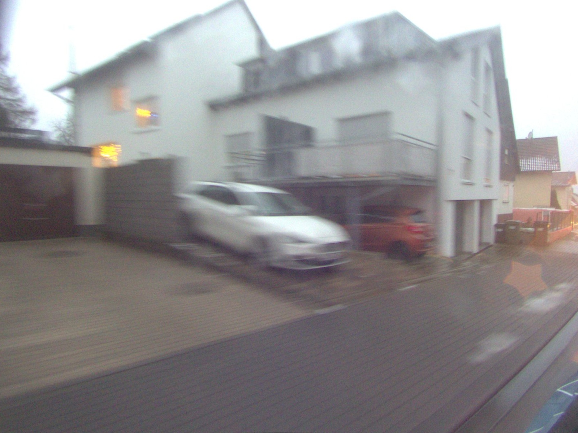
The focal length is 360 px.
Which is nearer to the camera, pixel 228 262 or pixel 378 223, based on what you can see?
pixel 228 262

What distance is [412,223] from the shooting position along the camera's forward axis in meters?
9.29

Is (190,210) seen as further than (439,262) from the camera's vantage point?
No

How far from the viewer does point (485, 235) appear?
669 inches

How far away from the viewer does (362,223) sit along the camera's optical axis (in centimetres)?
1005

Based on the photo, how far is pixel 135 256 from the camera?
834 cm

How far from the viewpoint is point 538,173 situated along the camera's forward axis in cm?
4260

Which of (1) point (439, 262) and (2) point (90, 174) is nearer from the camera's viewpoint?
(1) point (439, 262)

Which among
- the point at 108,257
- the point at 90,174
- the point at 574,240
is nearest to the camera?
the point at 108,257

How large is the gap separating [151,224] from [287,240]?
15.0 feet

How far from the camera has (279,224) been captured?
6578 millimetres

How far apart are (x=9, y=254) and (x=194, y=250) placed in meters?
4.34

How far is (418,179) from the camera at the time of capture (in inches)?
383

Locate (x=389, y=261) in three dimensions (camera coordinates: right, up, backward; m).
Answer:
(2.42, -1.03, -8.68)

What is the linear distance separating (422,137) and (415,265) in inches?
166

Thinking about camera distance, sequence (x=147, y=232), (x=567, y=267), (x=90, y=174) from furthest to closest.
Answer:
(x=90, y=174) → (x=567, y=267) → (x=147, y=232)

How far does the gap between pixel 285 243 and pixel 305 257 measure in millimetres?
417

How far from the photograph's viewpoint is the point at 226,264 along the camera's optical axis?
668 cm

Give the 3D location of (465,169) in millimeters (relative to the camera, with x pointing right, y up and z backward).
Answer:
(5790, 1505, -11920)

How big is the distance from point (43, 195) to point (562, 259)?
54.0 feet

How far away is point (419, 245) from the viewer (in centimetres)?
919

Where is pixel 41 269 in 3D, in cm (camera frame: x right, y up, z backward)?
(-465, -96, -666)

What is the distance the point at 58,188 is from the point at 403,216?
33.4ft
